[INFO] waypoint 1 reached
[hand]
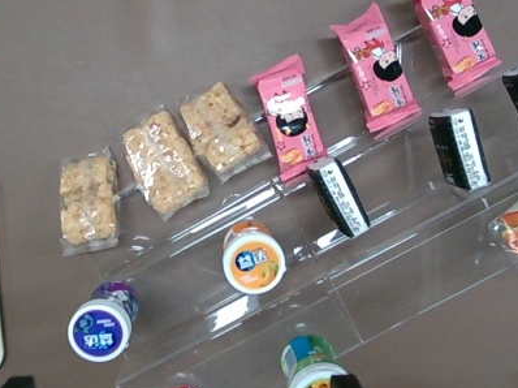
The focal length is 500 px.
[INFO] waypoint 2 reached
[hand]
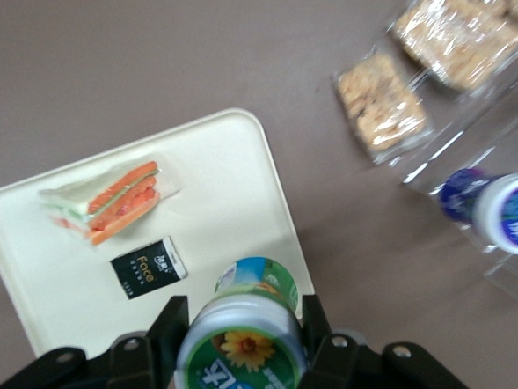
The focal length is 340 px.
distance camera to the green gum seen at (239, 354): 5 in
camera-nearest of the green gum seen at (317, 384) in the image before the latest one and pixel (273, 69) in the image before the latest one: the green gum seen at (317, 384) in the image before the latest one
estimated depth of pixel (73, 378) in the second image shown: 4 in
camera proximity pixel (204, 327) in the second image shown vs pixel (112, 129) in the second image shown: pixel (204, 327) in the second image shown
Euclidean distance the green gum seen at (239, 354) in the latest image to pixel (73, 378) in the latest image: 2 in
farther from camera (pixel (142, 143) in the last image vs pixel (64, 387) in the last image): pixel (142, 143) in the last image
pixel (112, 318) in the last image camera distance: 18 in
